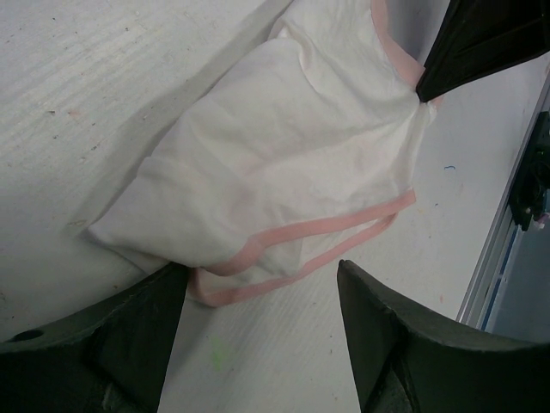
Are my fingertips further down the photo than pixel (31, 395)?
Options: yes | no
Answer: no
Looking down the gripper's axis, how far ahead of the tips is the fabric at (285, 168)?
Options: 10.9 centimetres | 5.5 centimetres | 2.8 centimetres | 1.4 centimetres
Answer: 5.5 centimetres
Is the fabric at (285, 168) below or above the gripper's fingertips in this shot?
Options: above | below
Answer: above
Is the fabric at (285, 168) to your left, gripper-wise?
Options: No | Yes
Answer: No
